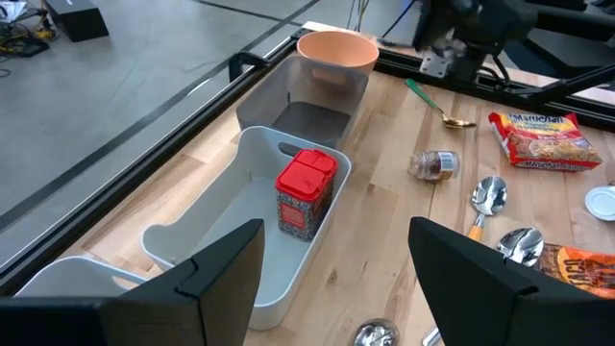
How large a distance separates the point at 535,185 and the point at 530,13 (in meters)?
0.244

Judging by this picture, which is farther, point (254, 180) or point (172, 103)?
point (172, 103)

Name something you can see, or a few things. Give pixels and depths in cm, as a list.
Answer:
- red spice tin [306, 192]: 30.5 cm

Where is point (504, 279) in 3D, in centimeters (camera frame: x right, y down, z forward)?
(4.0, 2.1, 6.4)

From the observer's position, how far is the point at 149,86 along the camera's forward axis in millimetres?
2234

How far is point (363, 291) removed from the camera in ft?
1.077

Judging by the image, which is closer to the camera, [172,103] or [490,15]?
[490,15]

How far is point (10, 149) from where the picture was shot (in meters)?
1.725

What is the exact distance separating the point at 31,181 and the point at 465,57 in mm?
2000

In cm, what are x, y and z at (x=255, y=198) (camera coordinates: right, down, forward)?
(-7.1, 2.9, 40.1)

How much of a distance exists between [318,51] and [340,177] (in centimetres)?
36.6

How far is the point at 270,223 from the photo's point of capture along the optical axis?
1.235 ft

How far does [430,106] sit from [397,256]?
1.124 feet

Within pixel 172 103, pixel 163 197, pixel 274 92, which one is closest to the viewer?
pixel 163 197

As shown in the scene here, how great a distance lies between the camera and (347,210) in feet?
1.320

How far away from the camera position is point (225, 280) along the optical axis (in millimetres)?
71

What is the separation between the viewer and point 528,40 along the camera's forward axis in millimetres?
1578

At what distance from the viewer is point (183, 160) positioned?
445 mm
